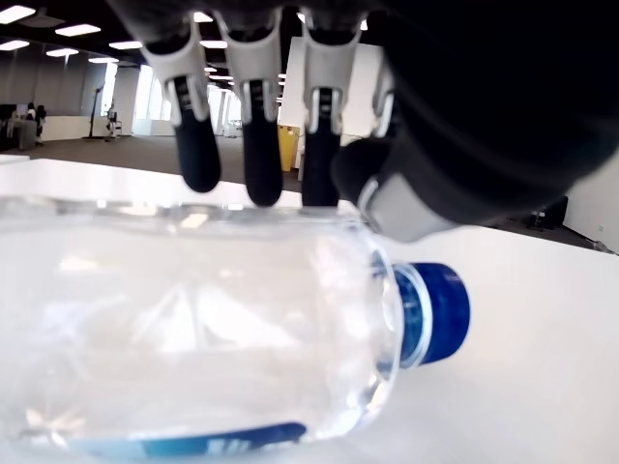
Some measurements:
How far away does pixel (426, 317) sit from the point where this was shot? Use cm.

11.9

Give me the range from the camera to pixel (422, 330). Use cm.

11.9

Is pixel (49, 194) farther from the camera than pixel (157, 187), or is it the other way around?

pixel (157, 187)

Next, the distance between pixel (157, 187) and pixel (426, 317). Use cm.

41.8

